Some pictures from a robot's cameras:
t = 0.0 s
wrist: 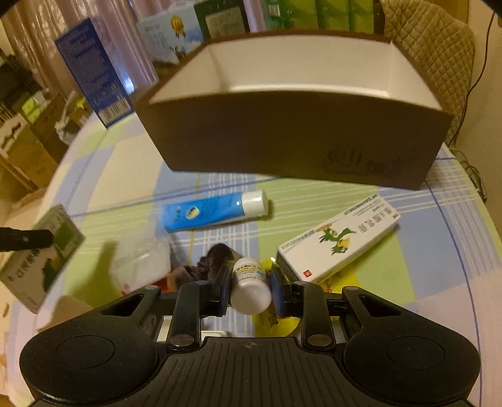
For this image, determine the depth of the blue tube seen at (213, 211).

Depth: 259 mm.

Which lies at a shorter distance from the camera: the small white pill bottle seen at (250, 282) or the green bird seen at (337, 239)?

I'd say the small white pill bottle.

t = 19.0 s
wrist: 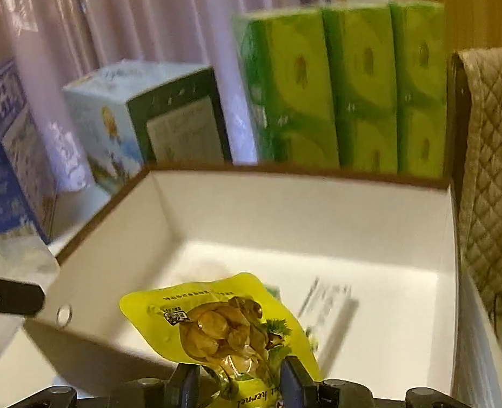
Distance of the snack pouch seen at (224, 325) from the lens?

Roughly 134 mm from the viewpoint.

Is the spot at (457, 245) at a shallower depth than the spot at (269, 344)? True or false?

false

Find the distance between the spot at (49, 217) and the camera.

Depth: 620 mm.

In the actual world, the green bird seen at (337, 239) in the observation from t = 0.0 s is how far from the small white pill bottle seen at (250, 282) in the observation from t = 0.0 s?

Just about 100 mm.

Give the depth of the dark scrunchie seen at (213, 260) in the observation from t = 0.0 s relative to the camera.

198 mm or so.

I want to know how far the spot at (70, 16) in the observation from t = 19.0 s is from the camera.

It's 1273 mm away.

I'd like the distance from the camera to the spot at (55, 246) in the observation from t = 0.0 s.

It's 185 mm away.

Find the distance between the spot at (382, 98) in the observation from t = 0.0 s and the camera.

Approximately 157 mm.

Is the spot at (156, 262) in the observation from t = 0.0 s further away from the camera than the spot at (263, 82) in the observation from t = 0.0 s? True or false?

false

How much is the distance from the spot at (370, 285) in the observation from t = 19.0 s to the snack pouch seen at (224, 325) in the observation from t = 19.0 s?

Around 313 mm.

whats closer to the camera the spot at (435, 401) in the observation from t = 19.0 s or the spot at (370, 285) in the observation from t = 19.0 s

The spot at (435, 401) in the observation from t = 19.0 s, by the look of it.

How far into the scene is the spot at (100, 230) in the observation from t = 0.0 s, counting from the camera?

It's about 302 mm away.

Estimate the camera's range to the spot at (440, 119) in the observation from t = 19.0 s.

The camera is 490 mm from the spot at (440, 119) in the observation from t = 19.0 s.

